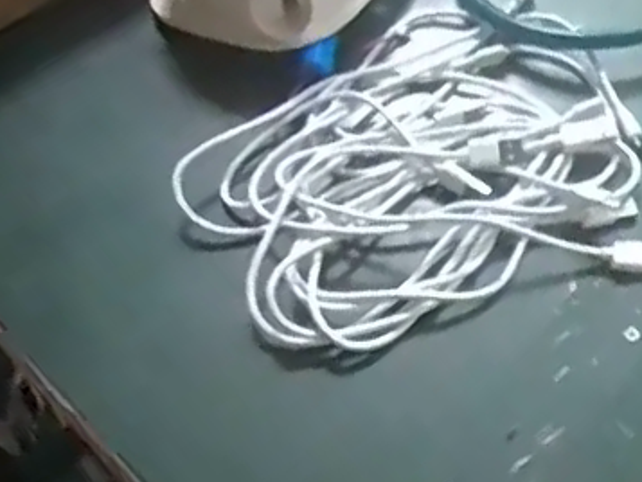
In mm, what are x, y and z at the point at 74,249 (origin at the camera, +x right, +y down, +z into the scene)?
(-125, 3, 548)

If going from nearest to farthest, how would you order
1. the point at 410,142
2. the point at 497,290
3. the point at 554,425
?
the point at 554,425 < the point at 497,290 < the point at 410,142

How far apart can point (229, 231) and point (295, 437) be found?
0.123 m

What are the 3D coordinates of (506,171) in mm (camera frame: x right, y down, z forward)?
(92, -34, 495)

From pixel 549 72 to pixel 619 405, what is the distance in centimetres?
19.8

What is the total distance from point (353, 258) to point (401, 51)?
0.144 metres

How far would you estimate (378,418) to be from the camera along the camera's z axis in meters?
0.446

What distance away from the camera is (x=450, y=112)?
20.92 inches

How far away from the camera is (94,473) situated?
25.96 inches

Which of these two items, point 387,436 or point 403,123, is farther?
point 403,123

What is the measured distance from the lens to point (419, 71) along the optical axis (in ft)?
1.835

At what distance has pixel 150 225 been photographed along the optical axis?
538 millimetres

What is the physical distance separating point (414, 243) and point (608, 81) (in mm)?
139

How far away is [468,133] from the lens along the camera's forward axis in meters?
0.514

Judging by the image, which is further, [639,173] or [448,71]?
[448,71]

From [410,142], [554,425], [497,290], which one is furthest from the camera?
[410,142]

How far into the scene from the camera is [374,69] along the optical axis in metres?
0.567

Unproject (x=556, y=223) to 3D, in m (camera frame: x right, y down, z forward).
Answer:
(0.114, -0.008, 0.480)

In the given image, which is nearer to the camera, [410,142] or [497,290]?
[497,290]

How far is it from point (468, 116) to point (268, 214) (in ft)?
0.378

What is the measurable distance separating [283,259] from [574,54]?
0.195 m

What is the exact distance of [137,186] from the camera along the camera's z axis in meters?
0.549

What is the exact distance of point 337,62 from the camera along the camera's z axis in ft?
1.840
